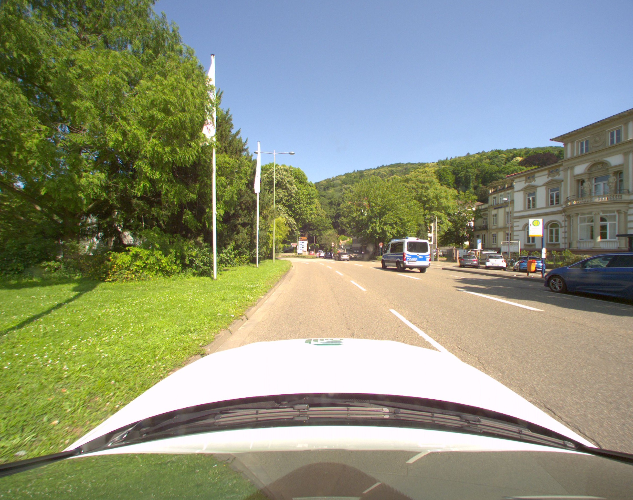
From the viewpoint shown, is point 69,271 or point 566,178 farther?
point 566,178

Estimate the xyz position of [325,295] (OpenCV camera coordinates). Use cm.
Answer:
(15, 158, 801)

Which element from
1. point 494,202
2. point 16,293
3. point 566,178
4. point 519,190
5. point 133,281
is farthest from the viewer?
point 494,202

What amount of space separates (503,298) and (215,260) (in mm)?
12193

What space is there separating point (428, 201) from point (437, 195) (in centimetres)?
382

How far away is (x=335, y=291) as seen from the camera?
28.7 feet

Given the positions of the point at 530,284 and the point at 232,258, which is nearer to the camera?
the point at 530,284

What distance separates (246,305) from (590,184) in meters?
36.5

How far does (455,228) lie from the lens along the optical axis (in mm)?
55961

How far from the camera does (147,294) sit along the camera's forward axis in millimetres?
7077

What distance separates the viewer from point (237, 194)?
41.3ft

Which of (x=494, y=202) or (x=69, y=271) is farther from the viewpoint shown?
(x=494, y=202)

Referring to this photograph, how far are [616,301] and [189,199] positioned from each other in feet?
55.0

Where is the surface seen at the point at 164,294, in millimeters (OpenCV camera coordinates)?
(-4776, 1385, 7219)

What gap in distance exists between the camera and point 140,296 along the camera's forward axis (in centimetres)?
691

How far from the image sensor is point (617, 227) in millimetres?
22399

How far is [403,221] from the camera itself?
39.2 meters

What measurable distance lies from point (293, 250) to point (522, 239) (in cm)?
6041

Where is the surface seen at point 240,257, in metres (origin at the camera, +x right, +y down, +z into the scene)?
(-6.95, 0.73, 20.40)

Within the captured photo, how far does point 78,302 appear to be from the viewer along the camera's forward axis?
588 cm

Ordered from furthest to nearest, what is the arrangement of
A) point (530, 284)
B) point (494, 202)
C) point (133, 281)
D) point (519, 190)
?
point (494, 202), point (519, 190), point (530, 284), point (133, 281)

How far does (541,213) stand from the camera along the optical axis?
96.7 feet

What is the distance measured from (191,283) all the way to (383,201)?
3604cm
